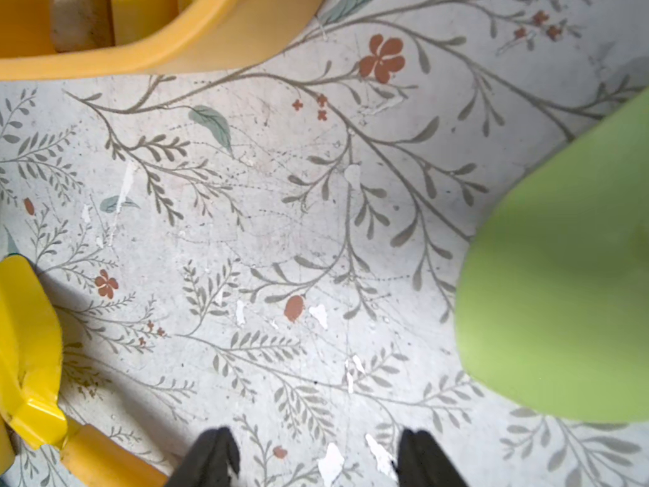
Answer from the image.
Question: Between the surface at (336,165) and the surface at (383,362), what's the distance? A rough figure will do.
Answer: roughly 0.07 m

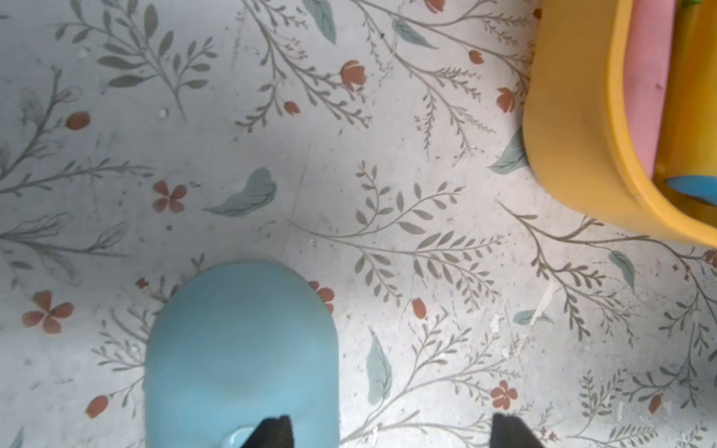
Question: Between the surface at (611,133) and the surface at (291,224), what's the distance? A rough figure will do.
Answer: roughly 0.12 m

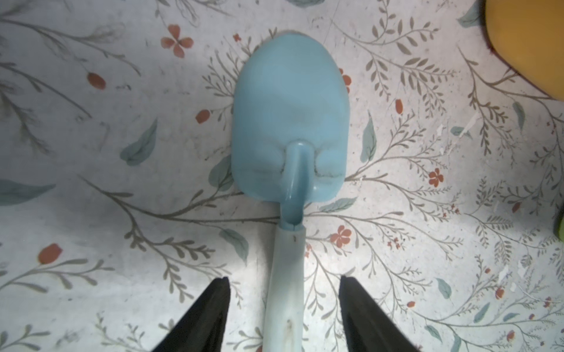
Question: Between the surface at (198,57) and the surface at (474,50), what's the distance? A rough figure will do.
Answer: roughly 0.19 m

